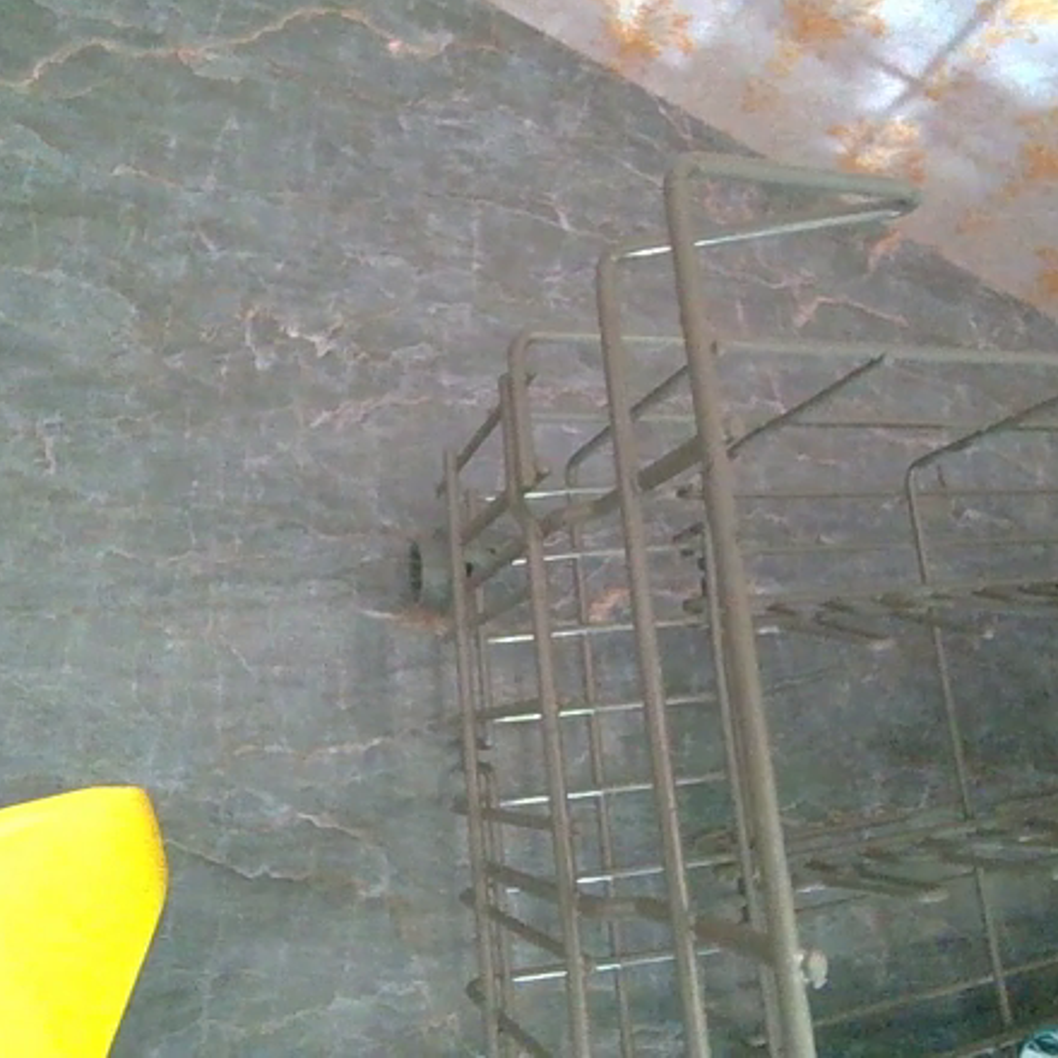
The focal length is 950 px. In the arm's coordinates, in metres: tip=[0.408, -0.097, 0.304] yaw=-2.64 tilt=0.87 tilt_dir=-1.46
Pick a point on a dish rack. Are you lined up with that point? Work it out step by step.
Dish rack: pixel (720, 518)
Going straight down, the gripper lands at: (301, 816)
Error right in the image: about 0.039 m
Error up in the image: about 0.050 m
Image right, in the arm's axes = (cos(yaw), sin(yaw)) = (cos(-2.64), sin(-2.64)) = (-0.877, -0.481)
Image up, in the arm's axes = (-sin(yaw), cos(yaw)) = (0.481, -0.877)
Move = error right * image right + error up * image up = 0.039 * (-0.877, -0.481) + 0.050 * (0.481, -0.877) = (-0.010, -0.063) m
New position = tip + move = (0.408, -0.097) + (-0.010, -0.063) = (0.398, -0.160) m
Distance to move = sqrt((-0.010)^2 + (-0.063)^2) = 0.064 m
Lined up (within 0.02 m)? 0.064 >= 0.02, so no
